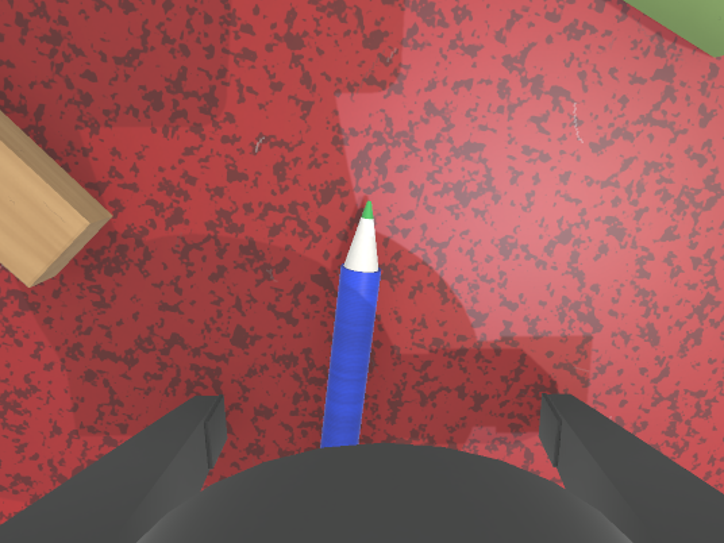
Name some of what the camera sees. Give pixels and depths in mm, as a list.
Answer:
- pen [351, 337]: 144 mm
- block [15, 192]: 135 mm

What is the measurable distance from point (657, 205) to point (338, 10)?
0.090 m

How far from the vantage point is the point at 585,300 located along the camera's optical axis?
151 mm

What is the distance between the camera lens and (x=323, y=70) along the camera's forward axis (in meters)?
0.139

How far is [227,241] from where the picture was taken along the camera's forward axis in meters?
0.150

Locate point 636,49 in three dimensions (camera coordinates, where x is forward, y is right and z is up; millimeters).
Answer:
(136, 64, 51)

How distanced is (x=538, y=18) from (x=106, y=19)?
9.8cm

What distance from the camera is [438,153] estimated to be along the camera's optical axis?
0.469 feet

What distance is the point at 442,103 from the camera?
140 mm

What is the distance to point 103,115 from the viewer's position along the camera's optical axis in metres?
0.143

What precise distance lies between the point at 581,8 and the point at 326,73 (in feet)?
0.197

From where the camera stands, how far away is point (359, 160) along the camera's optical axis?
0.144 m

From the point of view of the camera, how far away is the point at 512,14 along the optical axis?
135 millimetres

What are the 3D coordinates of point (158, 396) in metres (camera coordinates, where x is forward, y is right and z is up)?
(0.160, -0.054, -0.033)

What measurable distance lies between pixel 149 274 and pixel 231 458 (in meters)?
0.055
